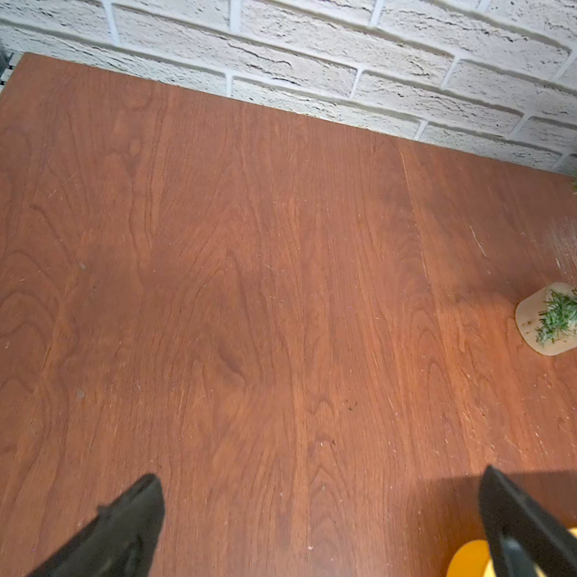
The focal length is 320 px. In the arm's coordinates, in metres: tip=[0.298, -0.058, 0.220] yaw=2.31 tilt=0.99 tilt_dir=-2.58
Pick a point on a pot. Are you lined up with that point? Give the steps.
Pot: pixel (527, 314)
Going straight down, the gripper lands at: (260, 485)
Error right in the image ≈ 0.316 m
Error up in the image ≈ 0.176 m
Image right, in the arm's axes = (cos(yaw), sin(yaw)) = (cos(2.31), sin(2.31)) = (-0.674, 0.739)
Image up, in the arm's axes = (-sin(yaw), cos(yaw)) = (-0.739, -0.674)
Move = error right * image right + error up * image up = 0.316 * (-0.674, 0.739) + 0.176 * (-0.739, -0.674) = (-0.343, 0.115) m
Target = tip + move = (0.298, -0.058) + (-0.343, 0.115) = (-0.045, 0.057) m
Distance to move = sqrt((-0.343)^2 + 0.115^2) = 0.362 m
Lined up (within 0.02 m)? 0.362 >= 0.02, so no
